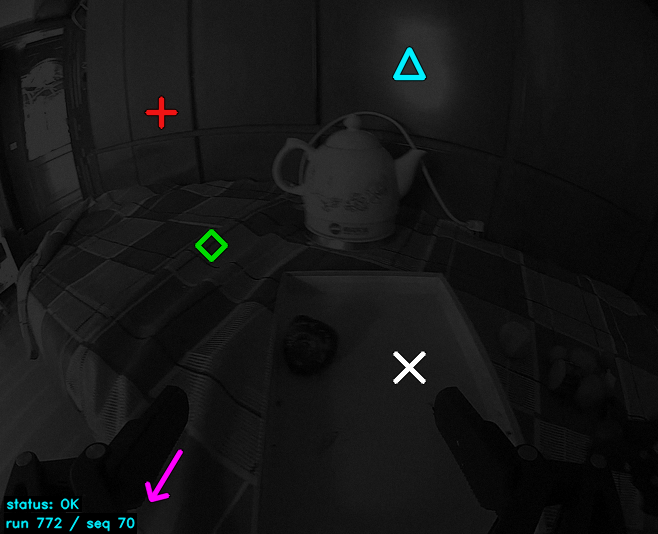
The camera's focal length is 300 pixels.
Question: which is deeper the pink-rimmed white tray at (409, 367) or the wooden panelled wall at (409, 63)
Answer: The more distant is the wooden panelled wall.

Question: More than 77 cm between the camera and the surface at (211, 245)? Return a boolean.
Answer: false

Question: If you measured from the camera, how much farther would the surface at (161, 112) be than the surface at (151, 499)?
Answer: The surface at (161, 112) sits 59.3 cm further back.

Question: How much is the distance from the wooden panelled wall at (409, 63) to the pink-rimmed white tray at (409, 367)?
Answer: It's about 52.1 cm.

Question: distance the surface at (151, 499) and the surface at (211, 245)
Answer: Looks like 36.2 cm.

